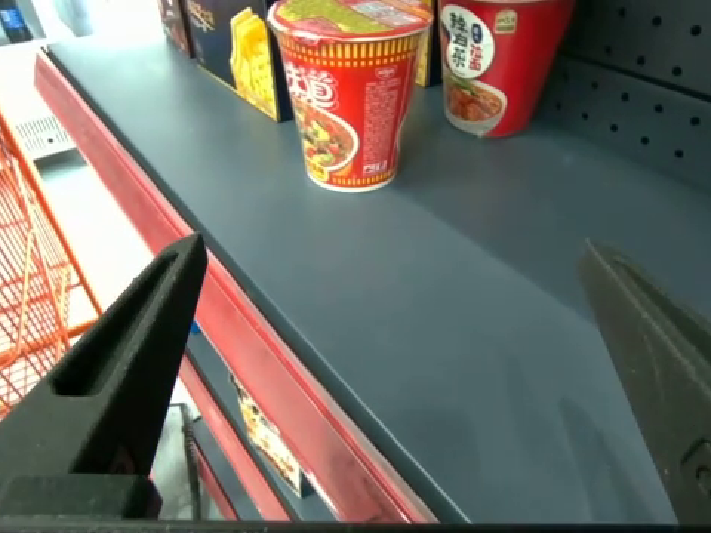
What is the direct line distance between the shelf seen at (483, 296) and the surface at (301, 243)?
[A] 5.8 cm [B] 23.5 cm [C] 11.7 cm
[C]
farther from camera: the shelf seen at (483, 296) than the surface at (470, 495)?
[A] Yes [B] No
[A]
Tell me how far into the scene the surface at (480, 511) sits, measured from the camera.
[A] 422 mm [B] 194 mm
[B]
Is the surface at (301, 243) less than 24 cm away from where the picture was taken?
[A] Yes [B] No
[B]
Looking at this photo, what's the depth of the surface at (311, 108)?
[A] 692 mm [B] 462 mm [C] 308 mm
[C]
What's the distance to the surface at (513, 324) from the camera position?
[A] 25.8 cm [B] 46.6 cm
[A]
